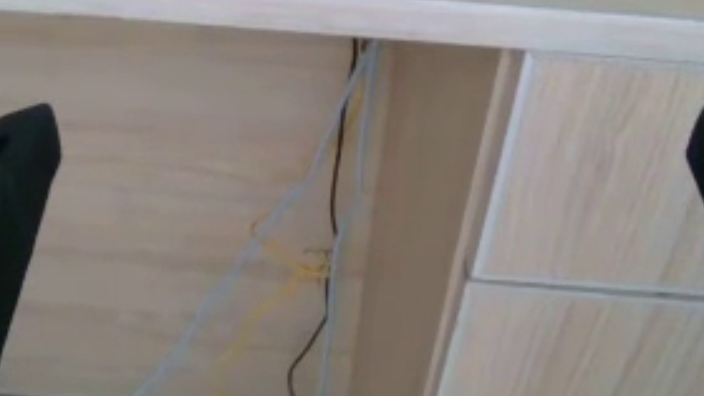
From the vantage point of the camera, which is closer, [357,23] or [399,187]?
[357,23]

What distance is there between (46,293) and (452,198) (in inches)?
31.58

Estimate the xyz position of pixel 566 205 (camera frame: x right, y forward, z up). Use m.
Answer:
(0.101, 0.398, -0.004)

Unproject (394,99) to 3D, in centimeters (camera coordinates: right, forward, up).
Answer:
(3.6, 74.3, 8.8)

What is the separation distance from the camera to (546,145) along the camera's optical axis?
373mm

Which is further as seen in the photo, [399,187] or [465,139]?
[399,187]

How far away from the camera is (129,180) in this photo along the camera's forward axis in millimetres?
951

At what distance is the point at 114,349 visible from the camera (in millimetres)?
1149

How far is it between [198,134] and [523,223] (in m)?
0.566

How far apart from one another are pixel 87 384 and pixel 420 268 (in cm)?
82.6

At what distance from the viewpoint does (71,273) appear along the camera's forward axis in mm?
1057

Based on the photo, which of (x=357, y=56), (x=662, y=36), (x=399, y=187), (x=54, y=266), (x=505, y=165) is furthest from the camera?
(x=54, y=266)

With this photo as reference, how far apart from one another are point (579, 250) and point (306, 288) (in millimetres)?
640

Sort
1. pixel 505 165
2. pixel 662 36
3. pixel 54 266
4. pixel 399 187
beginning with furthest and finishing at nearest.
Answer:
pixel 54 266 > pixel 399 187 > pixel 505 165 > pixel 662 36

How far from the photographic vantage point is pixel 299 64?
0.839 metres

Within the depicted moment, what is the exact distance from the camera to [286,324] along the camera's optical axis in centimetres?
107.0

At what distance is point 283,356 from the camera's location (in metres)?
1.114

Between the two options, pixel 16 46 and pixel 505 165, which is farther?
pixel 16 46

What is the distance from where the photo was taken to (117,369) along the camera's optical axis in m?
1.177

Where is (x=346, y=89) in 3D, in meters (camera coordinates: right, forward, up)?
(-0.008, 0.846, 0.111)

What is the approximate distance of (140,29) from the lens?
0.826 m

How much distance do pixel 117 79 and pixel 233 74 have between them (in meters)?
0.127

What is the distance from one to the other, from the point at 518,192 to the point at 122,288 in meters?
0.785
